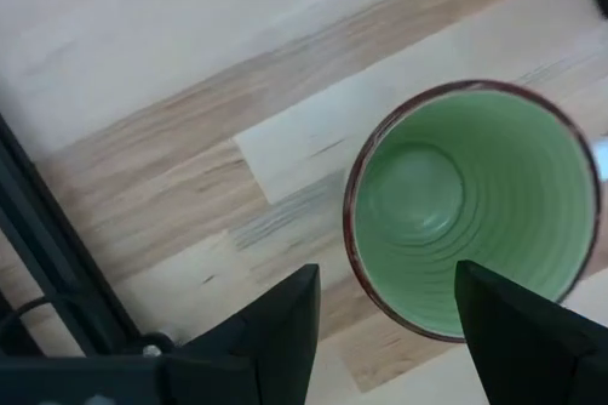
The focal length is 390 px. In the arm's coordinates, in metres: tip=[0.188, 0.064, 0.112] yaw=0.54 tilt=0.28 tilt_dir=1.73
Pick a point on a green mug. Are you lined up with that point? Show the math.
Green mug: pixel (441, 159)
Going straight down, the gripper lands at: (346, 226)
Error right in the image: about 0.050 m
Error up in the image: about 0.038 m
Image right, in the arm's axes = (cos(yaw), sin(yaw)) = (cos(0.54), sin(0.54)) = (0.858, 0.514)
Image up, in the arm's axes = (-sin(yaw), cos(yaw)) = (-0.514, 0.858)
Move = error right * image right + error up * image up = 0.050 * (0.858, 0.514) + 0.038 * (-0.514, 0.858) = (0.023, 0.058) m
Goal = tip + move = (0.188, 0.064) + (0.023, 0.058) = (0.211, 0.122) m
Length of the move = sqrt(0.023^2 + 0.058^2) = 0.062 m
Lined up (within 0.02 m)? 0.062 >= 0.02, so no
